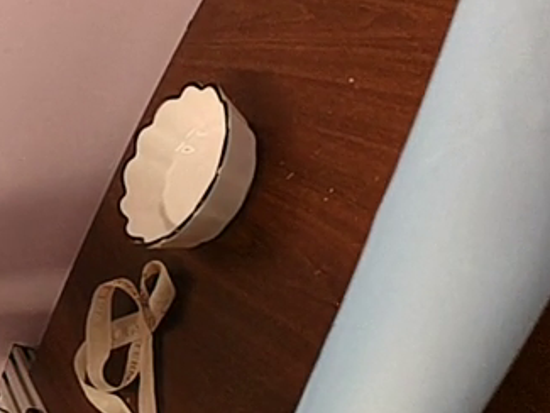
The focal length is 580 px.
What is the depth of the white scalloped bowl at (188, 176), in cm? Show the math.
True span ≈ 13.1 cm
Edges: (159, 248), (221, 92)
Apparent span = √((221 − 159)² + (248 − 92)²) = 168 px
Depth = focal length × true span ÷ apparent span = 580 × 13.1 ÷ 168 = 45.2 cm
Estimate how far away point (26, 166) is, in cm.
61.4
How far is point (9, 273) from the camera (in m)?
0.647
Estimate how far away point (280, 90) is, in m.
0.450
